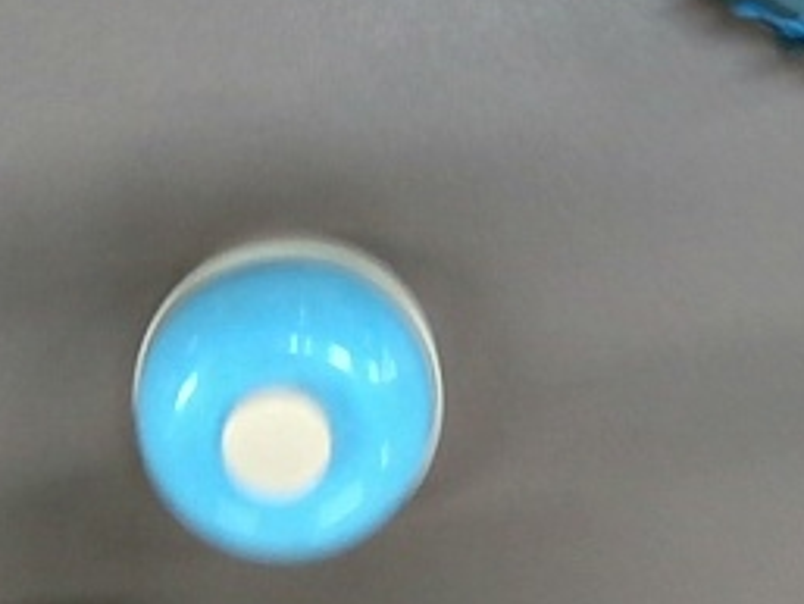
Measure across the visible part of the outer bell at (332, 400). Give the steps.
Actual size ≈ 5.8 cm
Edges: (136, 400), (439, 400)
Apparent size = 439 − 136 = 303 px
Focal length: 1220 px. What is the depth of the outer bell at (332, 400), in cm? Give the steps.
Depth = focal length × actual size ÷ apparent size = 1220 × 5.8 ÷ 303 = 23.4 cm
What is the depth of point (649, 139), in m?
0.25
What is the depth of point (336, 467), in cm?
22.1
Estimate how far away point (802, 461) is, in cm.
25.7
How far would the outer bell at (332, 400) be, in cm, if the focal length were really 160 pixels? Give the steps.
Depth = focal length × actual size ÷ apparent size = 160 × 5.8 ÷ 303 = 3.1 cm
